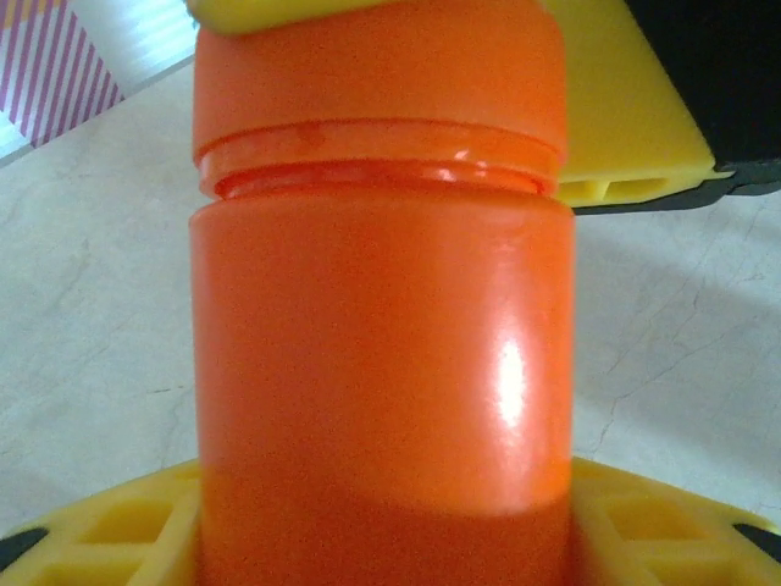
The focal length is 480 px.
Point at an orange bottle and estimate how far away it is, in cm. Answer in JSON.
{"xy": [383, 243], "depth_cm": 5.6}
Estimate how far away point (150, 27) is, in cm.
41.7
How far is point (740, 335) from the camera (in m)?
0.303
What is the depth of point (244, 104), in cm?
6.1
